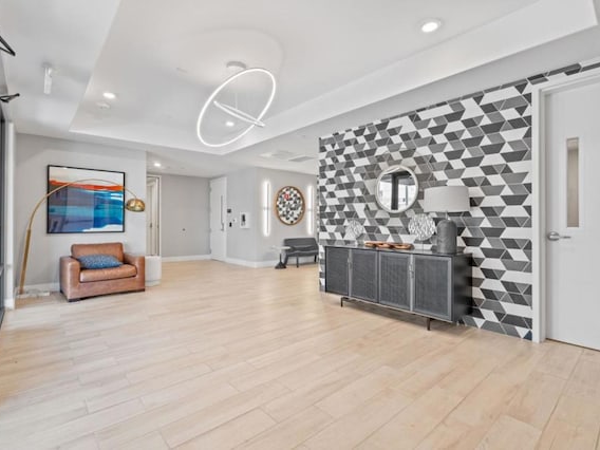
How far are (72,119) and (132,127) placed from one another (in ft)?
3.64

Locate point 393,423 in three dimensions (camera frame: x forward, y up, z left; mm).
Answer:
(1814, -1085, -512)

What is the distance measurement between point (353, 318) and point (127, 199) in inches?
179

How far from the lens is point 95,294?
459cm

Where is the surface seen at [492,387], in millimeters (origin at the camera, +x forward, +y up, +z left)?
(2208, -1078, -1281)

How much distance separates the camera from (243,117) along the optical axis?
347cm

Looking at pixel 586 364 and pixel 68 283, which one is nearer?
pixel 586 364

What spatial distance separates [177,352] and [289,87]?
318 cm

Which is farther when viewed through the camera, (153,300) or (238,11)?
(153,300)

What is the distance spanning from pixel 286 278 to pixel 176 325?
3153 millimetres

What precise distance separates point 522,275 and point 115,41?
4377mm

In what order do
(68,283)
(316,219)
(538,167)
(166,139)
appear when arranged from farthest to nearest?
(316,219), (166,139), (68,283), (538,167)

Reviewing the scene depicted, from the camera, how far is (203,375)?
2349 mm

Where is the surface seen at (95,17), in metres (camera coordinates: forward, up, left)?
(2.21, 1.40, 1.38)

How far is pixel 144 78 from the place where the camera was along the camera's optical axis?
382cm

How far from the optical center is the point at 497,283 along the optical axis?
329 cm

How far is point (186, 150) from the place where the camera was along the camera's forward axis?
6.13m

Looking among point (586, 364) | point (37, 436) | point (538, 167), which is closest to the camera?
point (37, 436)

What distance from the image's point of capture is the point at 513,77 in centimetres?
309

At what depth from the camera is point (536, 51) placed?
265cm

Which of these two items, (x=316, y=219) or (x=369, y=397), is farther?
(x=316, y=219)

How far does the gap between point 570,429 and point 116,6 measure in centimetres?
360

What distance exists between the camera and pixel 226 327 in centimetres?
339
